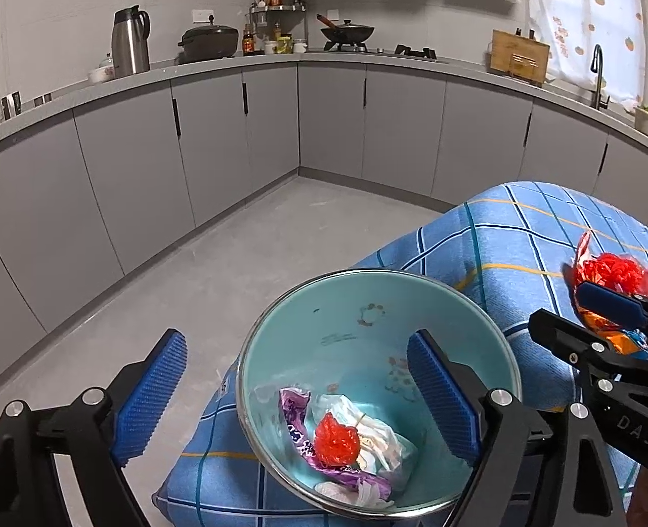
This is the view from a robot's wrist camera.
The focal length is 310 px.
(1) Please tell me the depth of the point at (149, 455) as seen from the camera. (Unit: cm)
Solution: 60.8 centimetres.
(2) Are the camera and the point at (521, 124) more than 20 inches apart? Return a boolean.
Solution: True
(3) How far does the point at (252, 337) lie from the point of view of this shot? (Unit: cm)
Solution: 23.2 centimetres.
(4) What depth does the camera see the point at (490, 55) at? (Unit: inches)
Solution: 51.8 inches.
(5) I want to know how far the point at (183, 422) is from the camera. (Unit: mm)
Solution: 706 millimetres.
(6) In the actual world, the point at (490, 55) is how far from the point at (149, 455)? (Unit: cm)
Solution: 232.1 centimetres.
